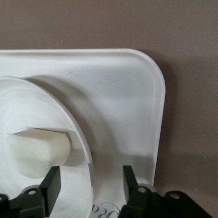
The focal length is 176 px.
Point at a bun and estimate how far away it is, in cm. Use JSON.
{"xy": [38, 152], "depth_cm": 16.2}
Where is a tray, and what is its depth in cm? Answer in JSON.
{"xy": [138, 104], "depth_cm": 15.7}
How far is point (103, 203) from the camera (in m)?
0.192
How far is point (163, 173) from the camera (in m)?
0.162
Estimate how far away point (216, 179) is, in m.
0.142
